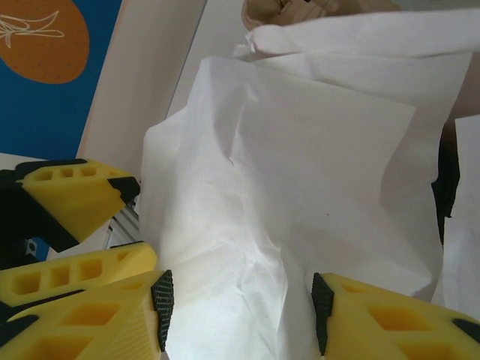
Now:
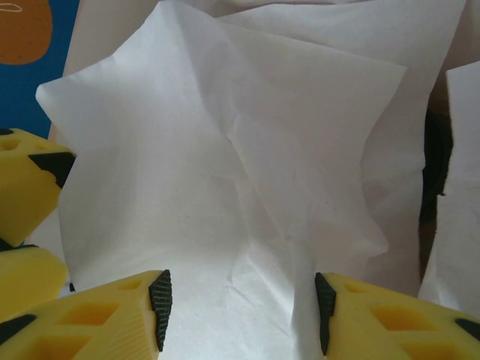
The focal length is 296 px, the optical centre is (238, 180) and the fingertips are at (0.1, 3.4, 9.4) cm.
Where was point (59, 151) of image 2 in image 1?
[126, 176]
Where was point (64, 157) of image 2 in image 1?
[130, 180]
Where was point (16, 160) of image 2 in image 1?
[98, 183]
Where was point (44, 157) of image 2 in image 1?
[116, 180]
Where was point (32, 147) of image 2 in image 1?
[106, 173]
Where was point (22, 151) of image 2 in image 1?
[100, 176]
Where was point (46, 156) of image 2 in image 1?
[118, 179]
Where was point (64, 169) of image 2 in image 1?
[129, 188]
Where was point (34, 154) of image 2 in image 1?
[110, 178]
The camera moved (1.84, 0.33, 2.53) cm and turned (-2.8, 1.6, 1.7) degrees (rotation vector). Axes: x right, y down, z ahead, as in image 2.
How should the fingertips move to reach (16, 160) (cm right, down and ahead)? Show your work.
Match in image 1: (98, 183)
Lens distortion: small
Without the rotation = (98, 183) rotated by (2.8, -1.6, -1.7) degrees = (88, 173)
Disparity in x = 88 − 16 = 72 px
Pixels from centre = 88 − 238 = -150 px
Depth = (focal length × move right − pixels from centre × move ahead) / disparity = (296 × 1.84 − (-150) × 2.53) / 72 = (544.64 − (-379.5)) / 72 = 924.14 / 72 = 12.8 cm
Right of the camera = (x − centre x) × depth / focal length = (16 − 238) × 12.8 / 296 = -9.6 cm
Down from the camera = (y − centre y) × depth / focal length = (160 − 180) × 12.8 / 296 = -0.9 cm
From the fingertips = (right, down, depth) − fingertips = (-9.6, -0.9, 12.8) − (0.1, 3.4, 9.4) = (-9.7, -4.3, 3.4) cm
Would the fingertips close on that exact spot? no
